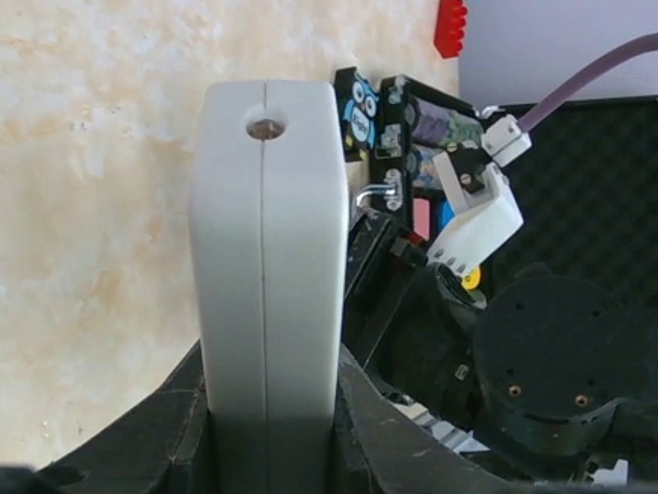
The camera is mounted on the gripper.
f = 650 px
- What is the true 3D distance from the point at (291, 124) to the point at (607, 324)?
- about 0.189 m
- Need to know the nearer one: the point at (369, 270) or the point at (291, 124).
- the point at (291, 124)
- The point at (607, 324) and the point at (625, 23): which one is nearer to the camera?
- the point at (607, 324)
